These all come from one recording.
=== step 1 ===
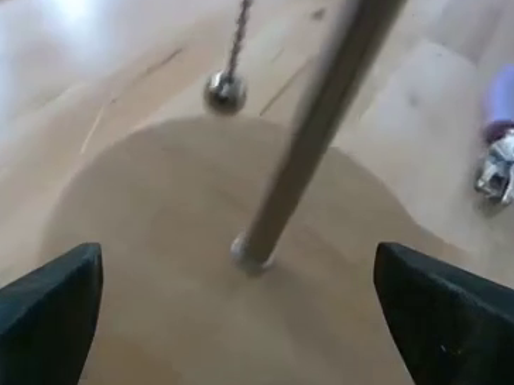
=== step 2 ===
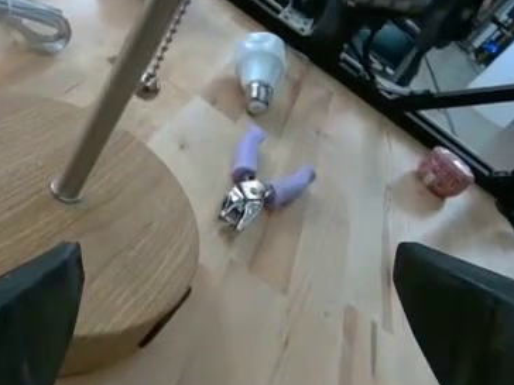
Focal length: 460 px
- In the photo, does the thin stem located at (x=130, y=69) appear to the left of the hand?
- Yes
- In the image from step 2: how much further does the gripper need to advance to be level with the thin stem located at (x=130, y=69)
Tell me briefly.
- Roughly 7.6 centimetres ahead of the tips.
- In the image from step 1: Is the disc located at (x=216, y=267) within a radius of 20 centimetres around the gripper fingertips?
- Yes
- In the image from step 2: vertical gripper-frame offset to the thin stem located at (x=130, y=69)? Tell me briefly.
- Shift 3.8 centimetres up to line up.
